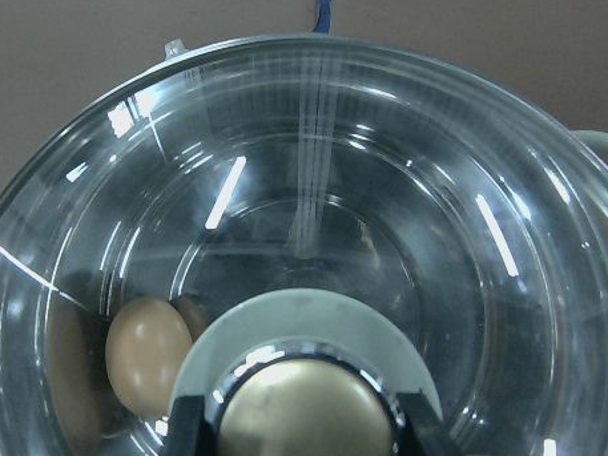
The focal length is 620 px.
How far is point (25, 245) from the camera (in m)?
0.229
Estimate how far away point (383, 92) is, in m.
0.236
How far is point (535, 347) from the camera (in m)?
0.251
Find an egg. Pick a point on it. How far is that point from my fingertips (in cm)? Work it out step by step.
Where the fingertips would meet: at (298, 428), depth ≈ 16.0 cm
Egg: at (148, 344), depth ≈ 28.8 cm
Forward = object depth − fingertip depth = 28.8 − 16.0 = 12.8 cm
Right of the fingertips ≈ -6.0 cm
Down from the fingertips ≈ 0.7 cm
Straight-line distance = √(forward² + right² + down²) = √(12.8² + (-6.0)² + 0.7²) = 14.2 cm
